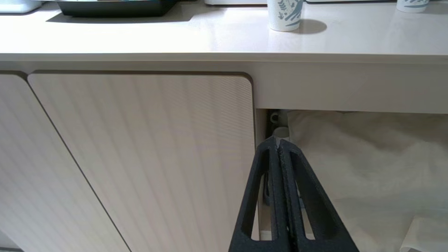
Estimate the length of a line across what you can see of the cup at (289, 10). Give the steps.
Real size ≈ 5.5 cm
Endpoints: (268, 10), (301, 10)
Size in the image = 301 − 268 = 33 px
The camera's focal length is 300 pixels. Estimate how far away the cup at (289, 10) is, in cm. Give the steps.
Depth = focal length × real size / size in the image = 300 × 5.5 / 33 = 50.0 cm
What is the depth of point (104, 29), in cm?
57.4
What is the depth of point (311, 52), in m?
0.461
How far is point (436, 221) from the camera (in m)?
0.769
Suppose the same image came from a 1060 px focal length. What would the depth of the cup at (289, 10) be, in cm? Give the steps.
Depth = focal length × real size / size in the image = 1060 × 5.5 / 33 = 176.7 cm
